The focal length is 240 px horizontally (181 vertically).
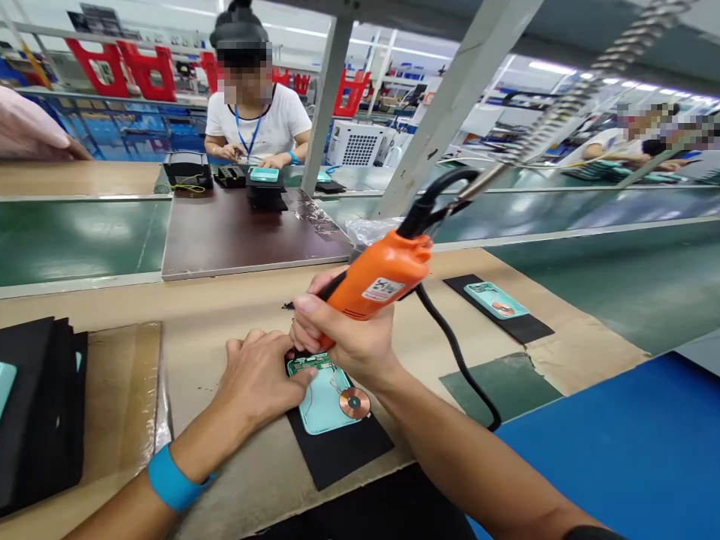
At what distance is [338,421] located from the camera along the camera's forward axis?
26.6 cm

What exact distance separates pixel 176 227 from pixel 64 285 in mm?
1261

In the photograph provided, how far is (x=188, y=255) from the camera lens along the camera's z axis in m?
1.409

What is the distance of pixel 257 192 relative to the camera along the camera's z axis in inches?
24.16

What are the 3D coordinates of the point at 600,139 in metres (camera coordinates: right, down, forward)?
(2.161, -1.603, 2.825)

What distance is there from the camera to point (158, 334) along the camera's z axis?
0.281 metres

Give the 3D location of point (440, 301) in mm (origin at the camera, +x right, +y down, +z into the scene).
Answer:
(156, 86, 530)

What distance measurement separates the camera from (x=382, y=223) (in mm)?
486

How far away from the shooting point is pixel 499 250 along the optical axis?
2.595 feet

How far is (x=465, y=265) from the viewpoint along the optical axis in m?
0.667

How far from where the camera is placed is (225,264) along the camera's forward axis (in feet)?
5.953

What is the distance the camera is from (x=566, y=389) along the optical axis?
0.446 metres

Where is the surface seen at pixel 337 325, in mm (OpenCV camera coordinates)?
(-17, 53, 169)
